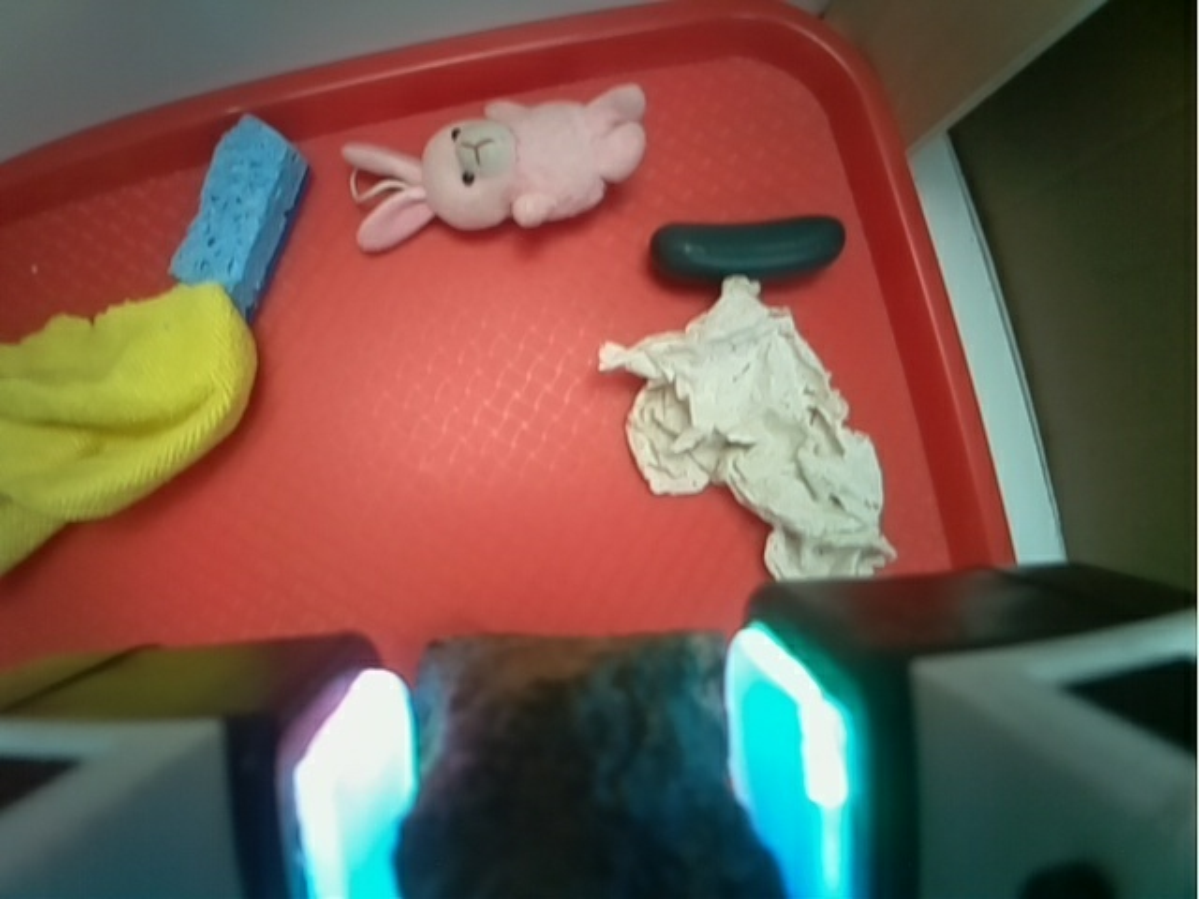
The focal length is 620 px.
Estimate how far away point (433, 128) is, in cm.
22.5
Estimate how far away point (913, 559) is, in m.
0.230
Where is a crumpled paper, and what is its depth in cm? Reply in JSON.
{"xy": [750, 431], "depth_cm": 20.4}
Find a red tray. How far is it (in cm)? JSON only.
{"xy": [469, 487], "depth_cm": 22.1}
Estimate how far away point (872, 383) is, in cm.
23.1
